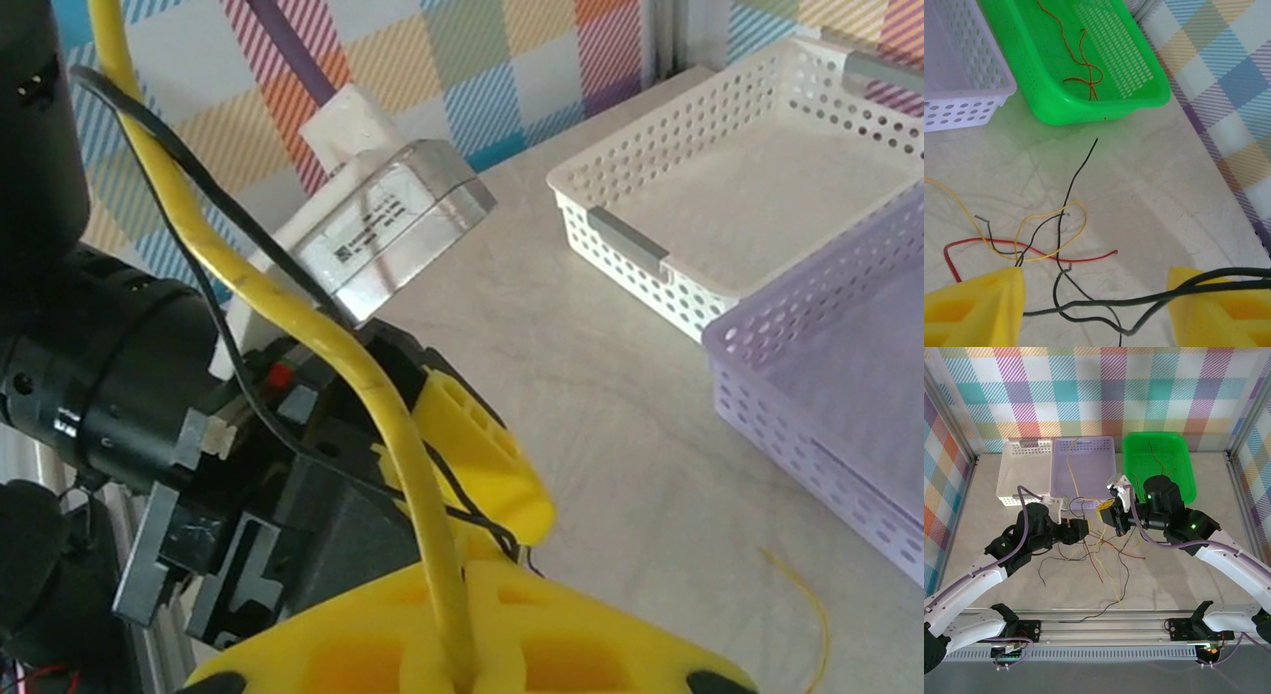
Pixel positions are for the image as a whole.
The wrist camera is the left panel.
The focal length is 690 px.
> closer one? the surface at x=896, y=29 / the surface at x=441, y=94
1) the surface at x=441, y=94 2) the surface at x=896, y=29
2) the surface at x=896, y=29
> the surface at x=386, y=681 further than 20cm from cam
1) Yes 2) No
2) No
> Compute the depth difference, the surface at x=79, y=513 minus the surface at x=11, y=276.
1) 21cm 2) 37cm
2) 37cm
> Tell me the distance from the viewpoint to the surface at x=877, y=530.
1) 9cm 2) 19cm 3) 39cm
3) 39cm
